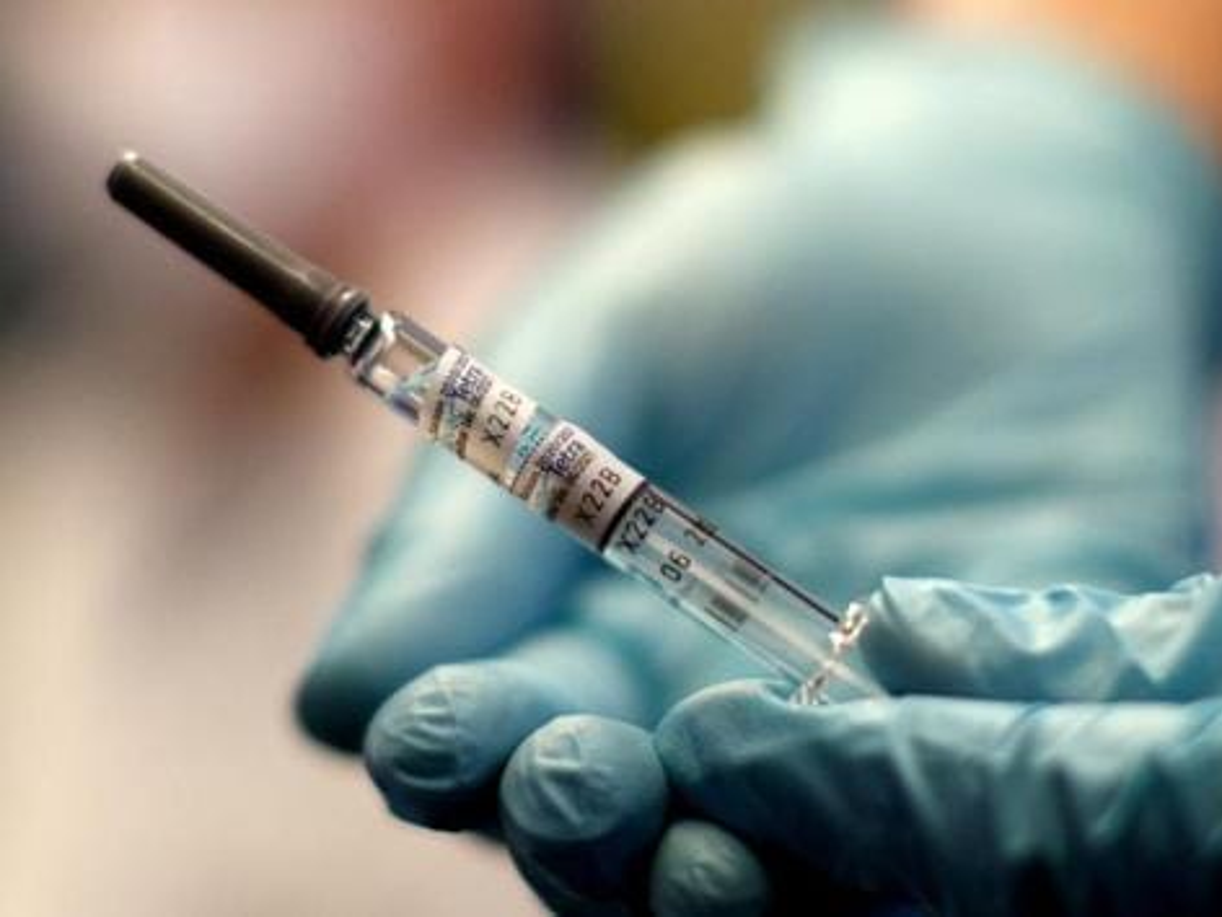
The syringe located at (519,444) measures 0.007 m across.
